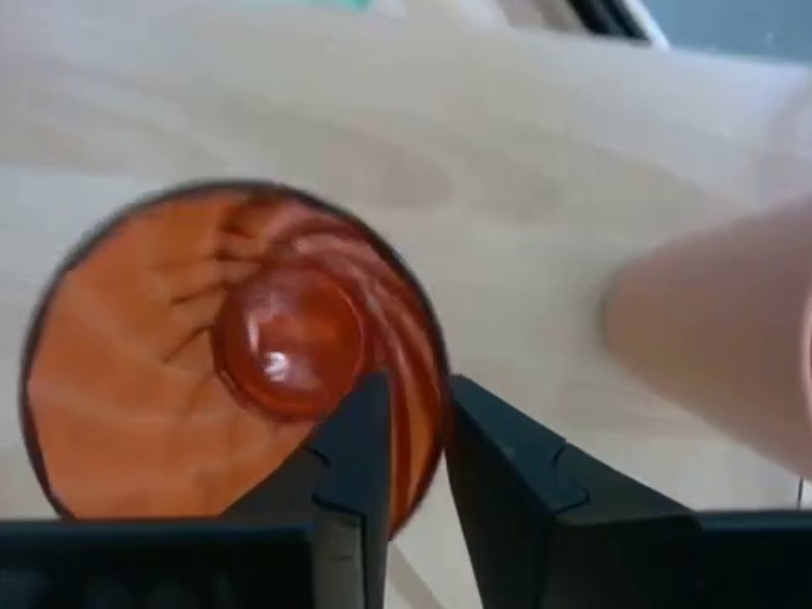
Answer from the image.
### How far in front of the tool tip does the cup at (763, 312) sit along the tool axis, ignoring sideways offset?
approximately 18 mm

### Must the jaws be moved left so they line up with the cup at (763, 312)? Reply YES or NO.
NO

